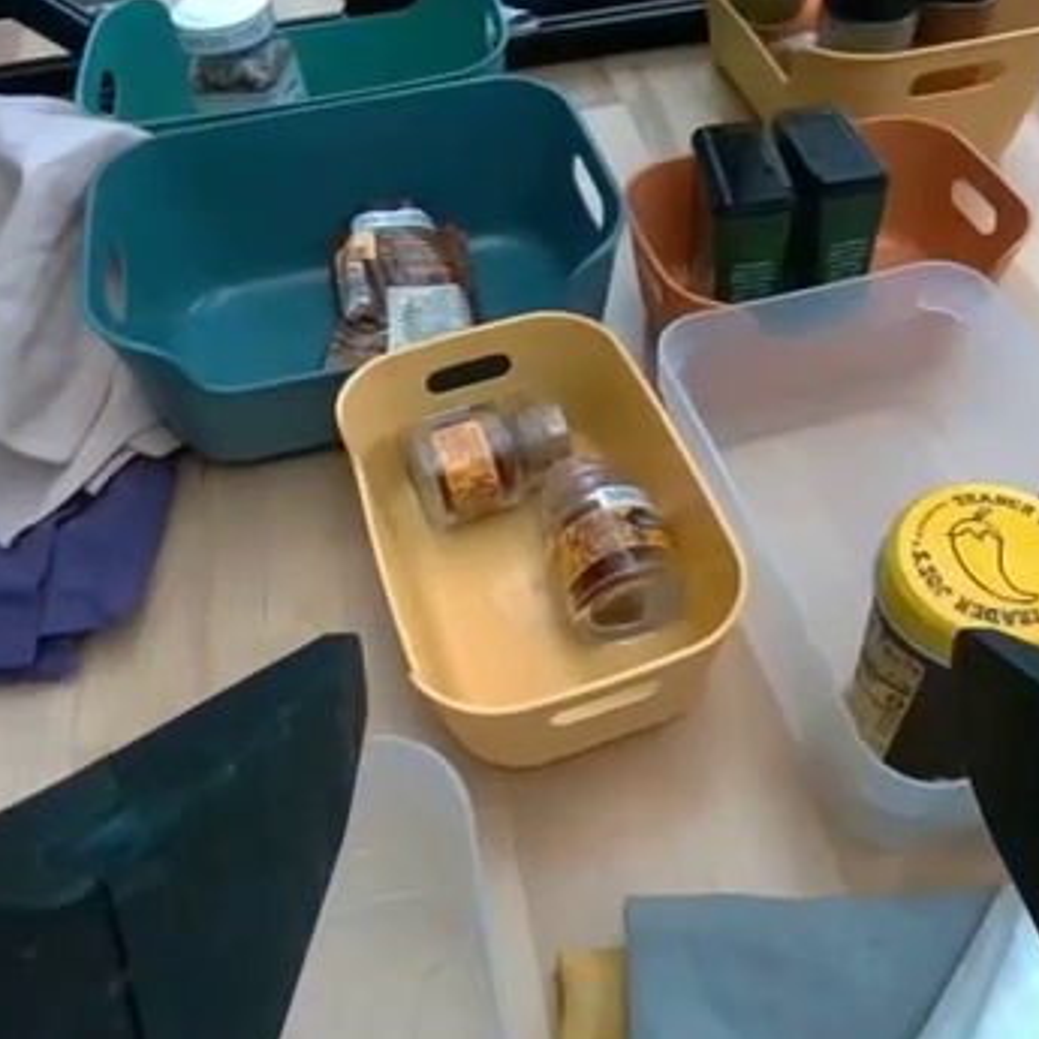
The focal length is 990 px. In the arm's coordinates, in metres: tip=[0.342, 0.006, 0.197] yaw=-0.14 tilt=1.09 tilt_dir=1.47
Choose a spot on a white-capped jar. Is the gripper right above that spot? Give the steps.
White-capped jar: at (227, 40)
Going straight down, the gripper lands: below the image
Error right in the image ~ -0.166 m
Error up in the image ~ 0.391 m
Image right, in the arm's axes = (cos(yaw), sin(yaw)) = (cos(-0.14), sin(-0.14)) = (0.990, -0.140)
Image up, in the arm's axes = (-sin(yaw), cos(yaw)) = (0.140, 0.990)
Move = error right * image right + error up * image up = -0.166 * (0.990, -0.140) + 0.391 * (0.140, 0.990) = (-0.110, 0.410) m
Target = tip + move = (0.342, 0.006) + (-0.110, 0.410) = (0.232, 0.416) m
Distance to move = sqrt((-0.110)**2 + 0.410**2) = 0.424 m
Lined up (within 0.02 m)? 0.424 >= 0.02, so no
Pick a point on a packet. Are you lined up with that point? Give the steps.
Packet: at (393, 272)
Going straight down, the gripper lands: below the image
Error right in the image ~ -0.099 m
Error up in the image ~ 0.315 m
Image right, in the arm's axes = (cos(yaw), sin(yaw)) = (cos(-0.14), sin(-0.14)) = (0.990, -0.140)
Image up, in the arm's axes = (-sin(yaw), cos(yaw)) = (0.140, 0.990)
Move = error right * image right + error up * image up = -0.099 * (0.990, -0.140) + 0.315 * (0.140, 0.990) = (-0.054, 0.326) m
Target = tip + move = (0.342, 0.006) + (-0.054, 0.326) = (0.288, 0.332) m
Distance to move = sqrt((-0.054)**2 + 0.326**2) = 0.330 m
Lined up (within 0.02 m)? 0.330 >= 0.02, so no
